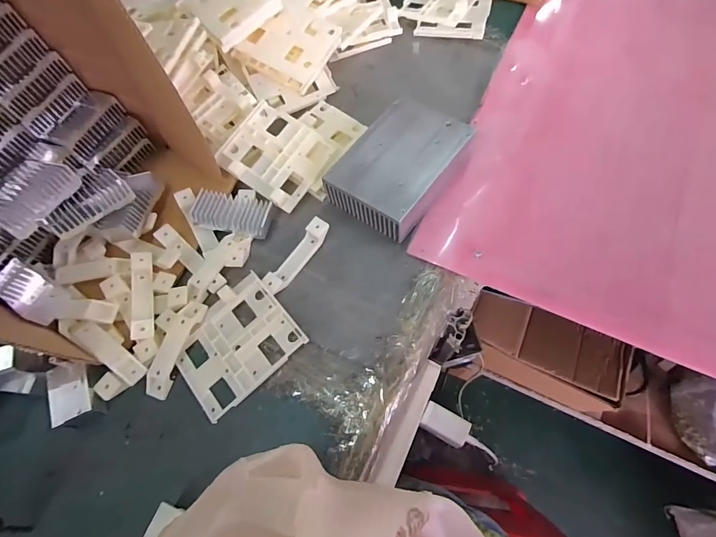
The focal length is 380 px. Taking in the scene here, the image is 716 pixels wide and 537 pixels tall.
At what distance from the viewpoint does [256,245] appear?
490mm

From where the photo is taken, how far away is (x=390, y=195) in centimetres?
44.1

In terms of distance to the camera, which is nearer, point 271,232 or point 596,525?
point 271,232

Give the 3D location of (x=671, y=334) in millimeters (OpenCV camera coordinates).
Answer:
(340, 71, 408)

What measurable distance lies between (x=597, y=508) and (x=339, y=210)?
1.08 metres

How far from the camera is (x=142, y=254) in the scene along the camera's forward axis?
0.46 m

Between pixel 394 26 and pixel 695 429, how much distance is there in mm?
907

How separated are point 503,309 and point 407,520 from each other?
0.60 meters

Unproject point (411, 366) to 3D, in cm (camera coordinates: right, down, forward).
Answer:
(5.9, 10.8, 41.0)

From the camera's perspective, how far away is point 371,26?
636 mm

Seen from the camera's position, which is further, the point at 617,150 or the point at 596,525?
the point at 596,525

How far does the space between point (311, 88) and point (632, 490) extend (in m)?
1.24

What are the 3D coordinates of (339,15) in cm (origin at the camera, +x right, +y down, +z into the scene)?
(-3.2, -41.9, 62.4)

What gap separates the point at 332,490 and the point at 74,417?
37.2 cm

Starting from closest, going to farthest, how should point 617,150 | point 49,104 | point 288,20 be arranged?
point 49,104 < point 617,150 < point 288,20

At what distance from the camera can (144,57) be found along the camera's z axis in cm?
35.3

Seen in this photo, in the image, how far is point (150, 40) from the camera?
0.55 meters

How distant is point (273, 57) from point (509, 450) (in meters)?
1.10

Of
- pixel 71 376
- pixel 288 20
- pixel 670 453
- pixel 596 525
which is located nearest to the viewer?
pixel 71 376

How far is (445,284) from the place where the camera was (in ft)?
1.47

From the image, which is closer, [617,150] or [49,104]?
[49,104]

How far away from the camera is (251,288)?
17.29 inches

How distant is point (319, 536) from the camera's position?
5.52 inches
